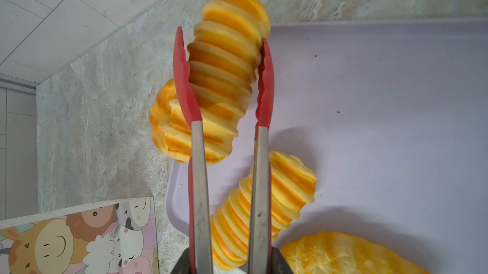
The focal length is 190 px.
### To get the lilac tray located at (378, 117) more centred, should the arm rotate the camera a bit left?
no

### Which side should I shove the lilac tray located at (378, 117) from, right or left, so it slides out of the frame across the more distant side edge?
right

